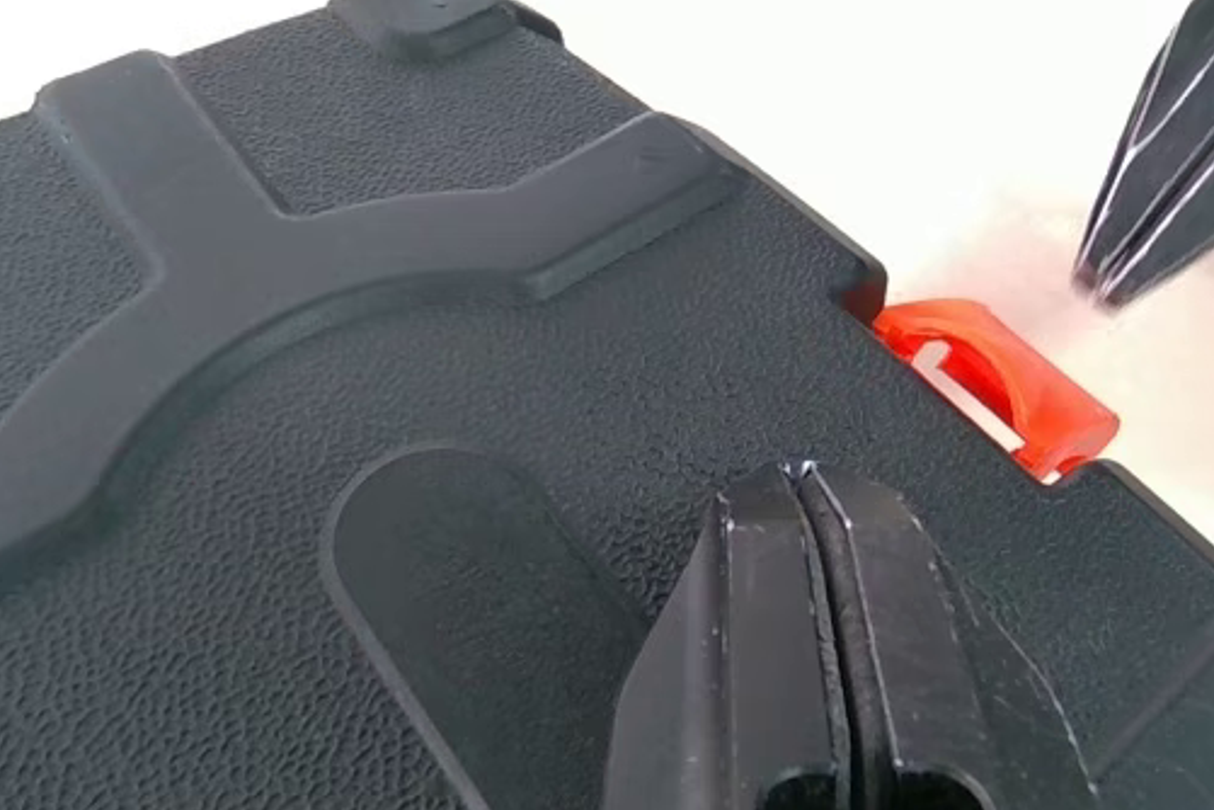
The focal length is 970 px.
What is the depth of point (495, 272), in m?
0.122
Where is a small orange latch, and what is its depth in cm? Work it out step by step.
Pixel: (1067, 428)
Endpoints: (904, 304), (1089, 457)
Size in pixels = sqrt((1089 - 904)^2 + (457 - 304)^2) = 240 px
Real size ≈ 3.1 cm
Distance = focal length * real size / size in pixels = 970 * 3.1 / 240 = 12.5 cm
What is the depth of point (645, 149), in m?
0.140
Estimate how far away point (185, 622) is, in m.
0.094
